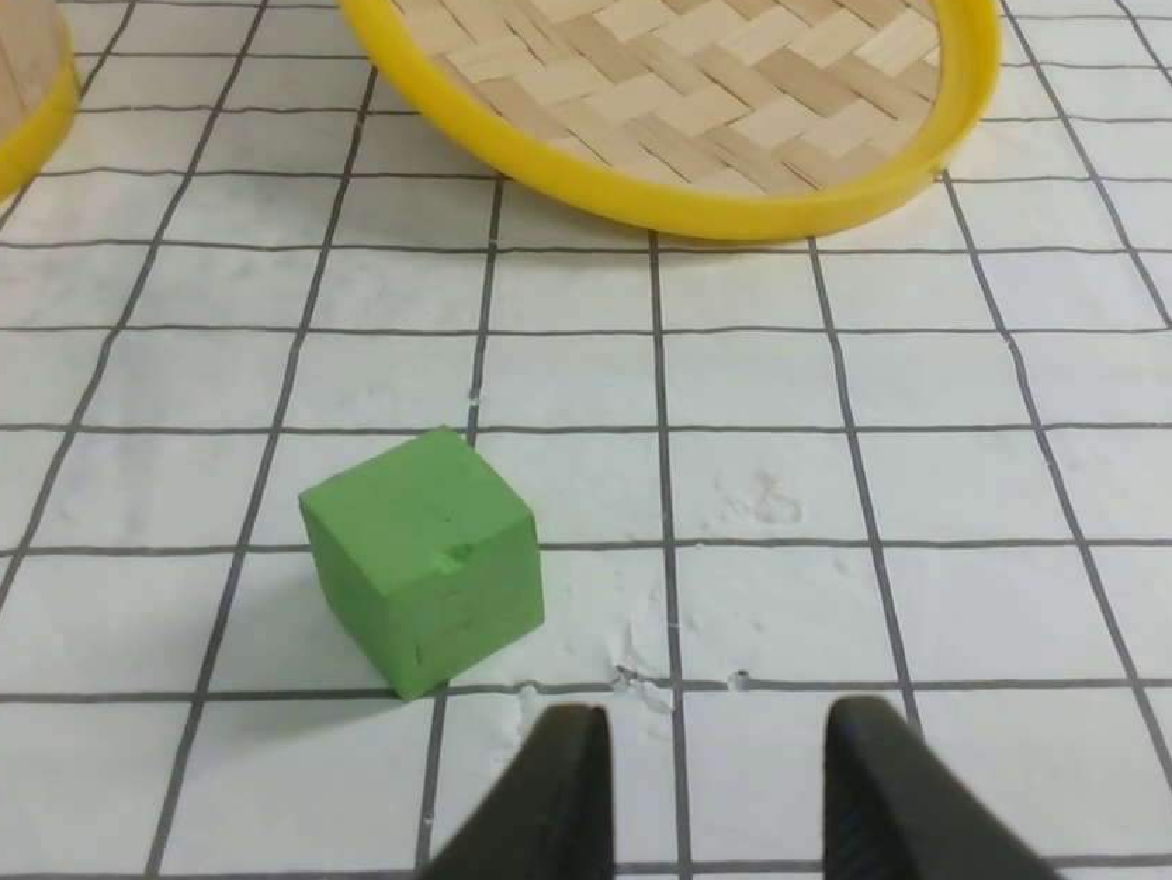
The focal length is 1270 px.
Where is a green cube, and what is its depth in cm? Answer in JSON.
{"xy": [420, 525], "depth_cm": 24.6}
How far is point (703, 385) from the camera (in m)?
0.335
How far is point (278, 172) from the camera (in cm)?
40.7
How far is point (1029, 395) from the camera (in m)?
0.336
